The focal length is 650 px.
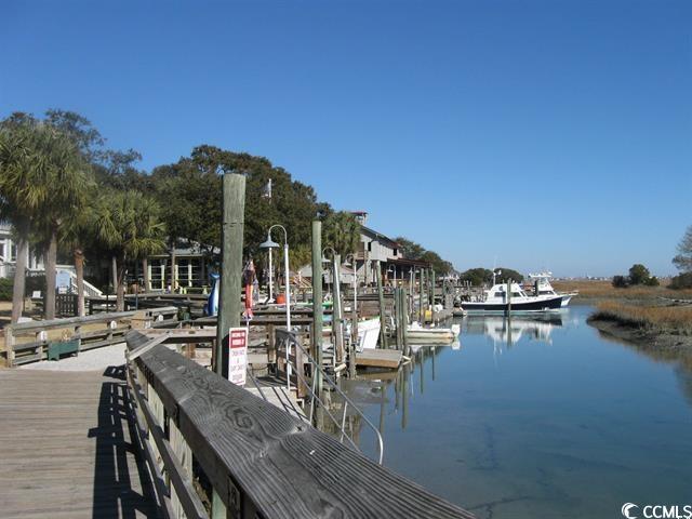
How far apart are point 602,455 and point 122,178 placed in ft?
186

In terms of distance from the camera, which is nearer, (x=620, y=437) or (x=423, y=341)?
(x=620, y=437)

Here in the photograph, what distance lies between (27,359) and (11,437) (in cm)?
791

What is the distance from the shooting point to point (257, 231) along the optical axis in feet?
113

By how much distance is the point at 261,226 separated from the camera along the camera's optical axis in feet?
111

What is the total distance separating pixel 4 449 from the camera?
6.82 meters

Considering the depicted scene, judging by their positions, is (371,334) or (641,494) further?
(371,334)

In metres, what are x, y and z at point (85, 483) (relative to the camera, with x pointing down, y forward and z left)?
(1.95, 5.68, 2.26)

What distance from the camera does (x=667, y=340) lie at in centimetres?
3628

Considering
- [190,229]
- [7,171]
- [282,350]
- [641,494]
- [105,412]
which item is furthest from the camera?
[190,229]

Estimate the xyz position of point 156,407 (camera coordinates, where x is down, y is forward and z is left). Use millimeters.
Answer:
(1508, 6660, 1938)

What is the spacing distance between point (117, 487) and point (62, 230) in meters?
21.4

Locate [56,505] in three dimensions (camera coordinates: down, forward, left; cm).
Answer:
(191, 507, 225)

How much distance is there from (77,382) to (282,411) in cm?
1056

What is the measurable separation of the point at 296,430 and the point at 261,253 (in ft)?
116

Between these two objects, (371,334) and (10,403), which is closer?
(10,403)

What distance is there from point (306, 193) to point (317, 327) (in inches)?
2056

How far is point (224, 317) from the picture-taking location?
7.62 meters

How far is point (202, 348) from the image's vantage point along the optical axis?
60.5ft

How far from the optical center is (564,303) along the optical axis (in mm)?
71438

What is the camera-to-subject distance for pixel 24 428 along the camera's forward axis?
25.8ft

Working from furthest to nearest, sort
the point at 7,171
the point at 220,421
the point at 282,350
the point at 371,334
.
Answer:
the point at 371,334, the point at 7,171, the point at 282,350, the point at 220,421

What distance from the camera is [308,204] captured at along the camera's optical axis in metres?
44.0
